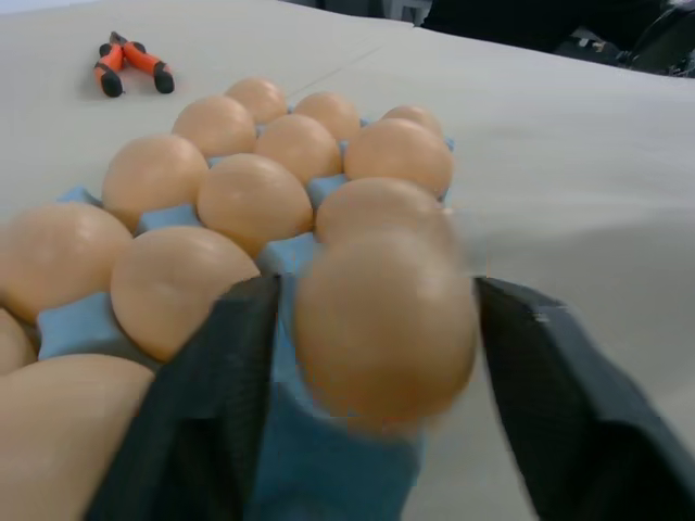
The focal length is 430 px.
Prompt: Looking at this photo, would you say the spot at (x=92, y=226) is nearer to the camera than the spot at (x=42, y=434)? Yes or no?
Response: no

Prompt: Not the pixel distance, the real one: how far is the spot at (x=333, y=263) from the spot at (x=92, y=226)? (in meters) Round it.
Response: roughly 0.09 m

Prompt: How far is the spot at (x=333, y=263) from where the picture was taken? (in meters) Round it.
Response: roughly 0.09 m

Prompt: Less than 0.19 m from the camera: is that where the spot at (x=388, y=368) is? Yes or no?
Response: yes

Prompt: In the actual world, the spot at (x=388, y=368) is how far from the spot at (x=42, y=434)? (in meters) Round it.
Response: roughly 0.06 m

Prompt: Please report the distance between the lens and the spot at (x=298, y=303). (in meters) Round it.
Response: roughly 0.09 m

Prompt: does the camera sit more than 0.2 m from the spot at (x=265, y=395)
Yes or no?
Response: no

